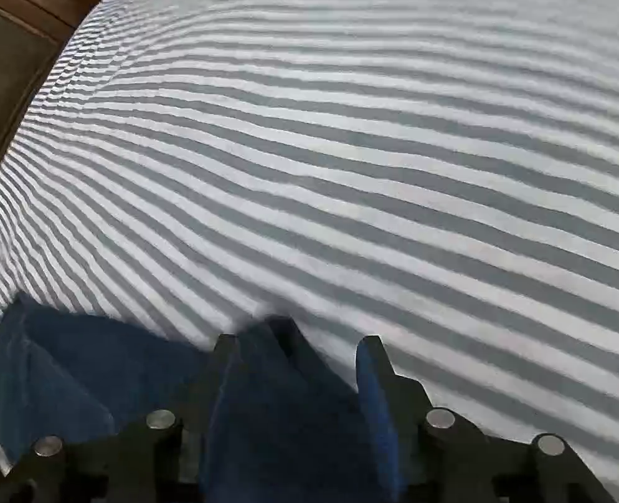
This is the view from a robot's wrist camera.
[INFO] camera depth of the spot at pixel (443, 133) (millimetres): 209
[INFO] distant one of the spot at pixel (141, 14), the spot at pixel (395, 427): spot at pixel (141, 14)
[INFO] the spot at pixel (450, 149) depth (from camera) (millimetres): 204
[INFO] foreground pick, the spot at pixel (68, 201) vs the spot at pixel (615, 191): spot at pixel (615, 191)
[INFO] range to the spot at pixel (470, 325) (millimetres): 173
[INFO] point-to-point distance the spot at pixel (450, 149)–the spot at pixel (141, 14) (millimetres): 614
